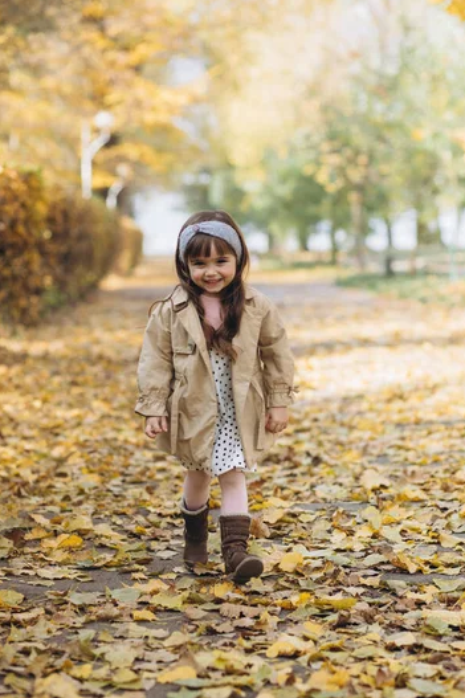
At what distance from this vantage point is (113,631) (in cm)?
352

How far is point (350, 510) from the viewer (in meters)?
5.22

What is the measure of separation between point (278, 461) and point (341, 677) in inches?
140

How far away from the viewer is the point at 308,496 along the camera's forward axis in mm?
5539

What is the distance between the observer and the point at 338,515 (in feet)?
16.5

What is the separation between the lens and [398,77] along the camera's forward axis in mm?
21672

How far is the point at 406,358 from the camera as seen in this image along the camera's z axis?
11.4 m

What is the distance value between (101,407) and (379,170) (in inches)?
759

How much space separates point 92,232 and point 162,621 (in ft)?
50.7

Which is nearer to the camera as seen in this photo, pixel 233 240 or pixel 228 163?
pixel 233 240

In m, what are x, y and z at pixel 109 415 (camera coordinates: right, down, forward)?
(-1.02, 0.55, 8.19)

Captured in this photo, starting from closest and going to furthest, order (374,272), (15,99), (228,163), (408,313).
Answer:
(408,313) → (15,99) → (374,272) → (228,163)

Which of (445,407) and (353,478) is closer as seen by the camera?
(353,478)

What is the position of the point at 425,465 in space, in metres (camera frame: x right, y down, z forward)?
(1.20, 0.73, 6.16)

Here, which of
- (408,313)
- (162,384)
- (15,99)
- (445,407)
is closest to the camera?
(162,384)

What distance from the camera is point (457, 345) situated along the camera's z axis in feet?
41.0

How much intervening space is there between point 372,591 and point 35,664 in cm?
146

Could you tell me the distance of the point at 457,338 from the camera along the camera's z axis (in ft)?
43.5

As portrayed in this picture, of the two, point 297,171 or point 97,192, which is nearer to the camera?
point 97,192

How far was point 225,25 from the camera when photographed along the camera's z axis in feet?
79.6

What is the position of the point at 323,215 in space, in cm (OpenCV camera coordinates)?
(355, -519, 3851)

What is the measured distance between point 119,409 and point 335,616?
5051mm

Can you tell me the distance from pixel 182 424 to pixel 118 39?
21.8 m
